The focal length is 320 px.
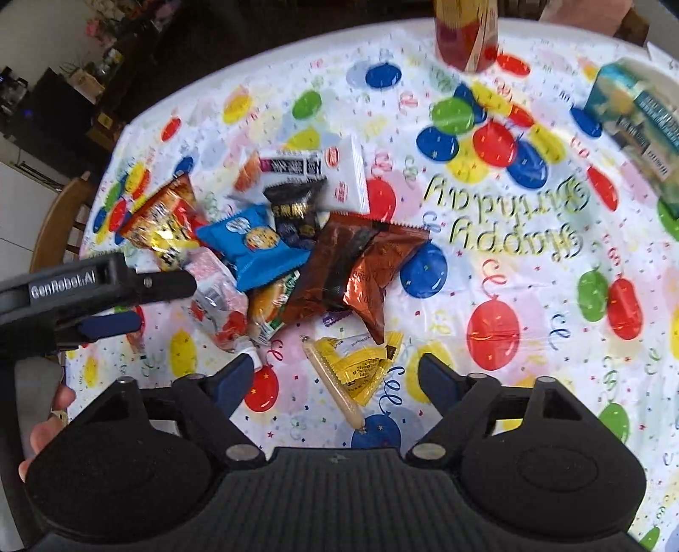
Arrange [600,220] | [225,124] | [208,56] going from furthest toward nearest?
[208,56] > [225,124] > [600,220]

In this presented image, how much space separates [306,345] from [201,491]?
20.9 cm

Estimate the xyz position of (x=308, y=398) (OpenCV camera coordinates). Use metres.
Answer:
(-0.023, 0.094, 0.248)

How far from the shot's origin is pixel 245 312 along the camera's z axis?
23.0cm

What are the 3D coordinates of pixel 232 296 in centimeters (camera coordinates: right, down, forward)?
(-7.8, 1.0, 23.2)

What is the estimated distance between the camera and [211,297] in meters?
0.227

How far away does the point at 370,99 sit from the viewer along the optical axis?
304 millimetres

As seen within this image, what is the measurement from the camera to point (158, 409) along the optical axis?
0.251ft

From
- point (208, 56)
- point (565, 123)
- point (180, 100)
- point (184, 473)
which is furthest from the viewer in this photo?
point (208, 56)

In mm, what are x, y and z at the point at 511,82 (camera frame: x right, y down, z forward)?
(195, -223, 262)

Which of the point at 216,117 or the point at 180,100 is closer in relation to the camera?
the point at 216,117

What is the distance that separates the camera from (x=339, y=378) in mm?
219

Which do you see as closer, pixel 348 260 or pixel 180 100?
pixel 348 260

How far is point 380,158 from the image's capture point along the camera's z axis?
11.11 inches

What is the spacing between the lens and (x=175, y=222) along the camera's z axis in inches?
10.79

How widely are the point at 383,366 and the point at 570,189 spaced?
0.224m

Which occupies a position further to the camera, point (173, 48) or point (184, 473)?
point (173, 48)

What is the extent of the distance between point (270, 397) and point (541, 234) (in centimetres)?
26.8

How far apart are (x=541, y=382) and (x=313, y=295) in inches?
6.08

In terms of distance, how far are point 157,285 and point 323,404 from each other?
157mm

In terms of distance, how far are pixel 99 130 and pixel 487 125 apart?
235.1 cm

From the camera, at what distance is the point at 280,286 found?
244 millimetres

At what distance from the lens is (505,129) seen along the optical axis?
24.6cm
